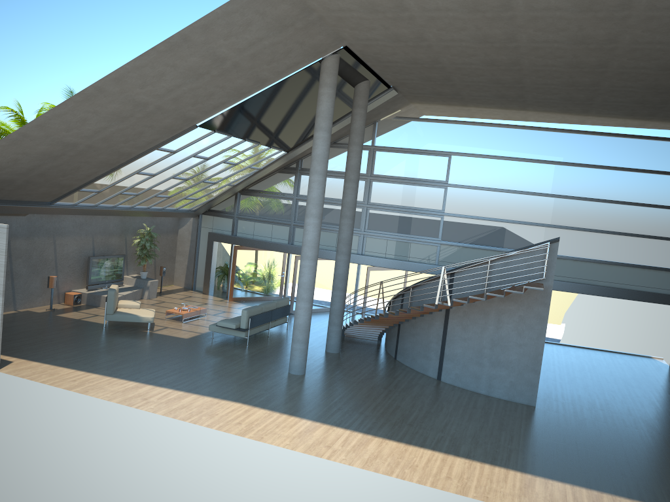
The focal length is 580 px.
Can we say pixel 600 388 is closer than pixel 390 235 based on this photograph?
Yes

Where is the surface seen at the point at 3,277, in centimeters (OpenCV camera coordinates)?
(-618, 49, 1081)

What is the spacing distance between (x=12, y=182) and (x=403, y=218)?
10.8 metres

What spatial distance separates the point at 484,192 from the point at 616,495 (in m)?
10.5

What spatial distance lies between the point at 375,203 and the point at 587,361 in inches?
312

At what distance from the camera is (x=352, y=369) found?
44.7 ft

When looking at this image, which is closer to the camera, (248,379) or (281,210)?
(248,379)

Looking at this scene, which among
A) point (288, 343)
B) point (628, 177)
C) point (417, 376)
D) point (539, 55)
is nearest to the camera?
point (539, 55)

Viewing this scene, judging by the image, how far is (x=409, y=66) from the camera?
1329 centimetres

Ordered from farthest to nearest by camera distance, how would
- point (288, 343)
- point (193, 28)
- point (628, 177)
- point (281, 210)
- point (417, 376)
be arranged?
1. point (281, 210)
2. point (628, 177)
3. point (288, 343)
4. point (417, 376)
5. point (193, 28)

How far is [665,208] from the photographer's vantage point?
16.7 m

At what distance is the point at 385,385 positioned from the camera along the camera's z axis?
41.6 ft

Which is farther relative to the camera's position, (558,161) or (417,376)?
(558,161)

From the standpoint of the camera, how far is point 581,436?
10842 mm

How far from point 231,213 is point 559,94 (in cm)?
1158

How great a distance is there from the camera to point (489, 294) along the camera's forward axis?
1147cm

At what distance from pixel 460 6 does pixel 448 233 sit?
9.49 meters

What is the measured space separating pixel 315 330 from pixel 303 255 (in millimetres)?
5243

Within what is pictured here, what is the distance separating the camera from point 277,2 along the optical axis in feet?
31.1

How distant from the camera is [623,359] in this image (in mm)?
17940

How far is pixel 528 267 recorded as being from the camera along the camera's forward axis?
1228 centimetres

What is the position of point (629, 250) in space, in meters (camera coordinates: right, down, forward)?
(8.61, -0.03, 16.99)

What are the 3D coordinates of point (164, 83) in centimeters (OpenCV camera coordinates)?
(-318, -312, 1082)
